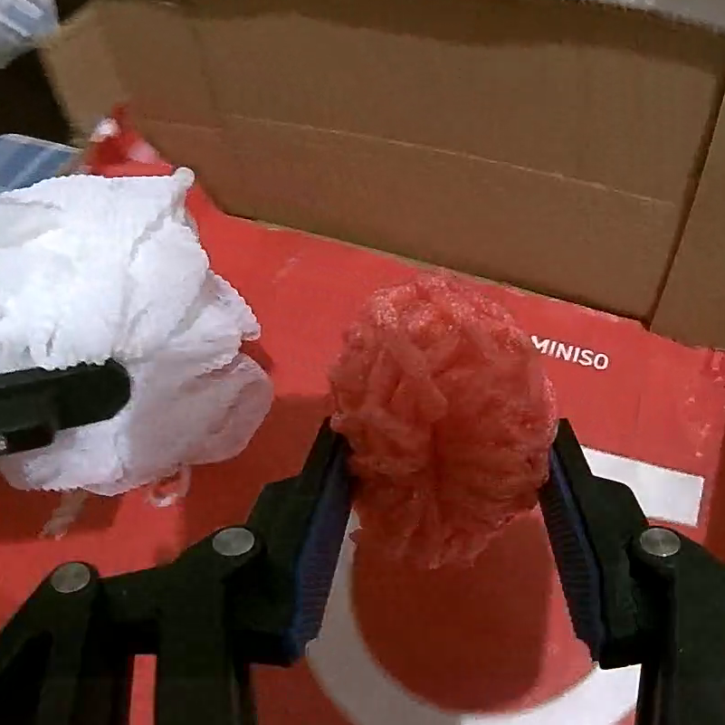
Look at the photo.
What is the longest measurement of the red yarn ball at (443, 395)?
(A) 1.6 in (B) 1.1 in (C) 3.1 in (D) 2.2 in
D
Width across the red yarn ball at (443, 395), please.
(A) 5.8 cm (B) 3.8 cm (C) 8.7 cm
B
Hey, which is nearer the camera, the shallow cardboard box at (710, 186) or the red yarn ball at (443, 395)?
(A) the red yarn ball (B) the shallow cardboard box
A
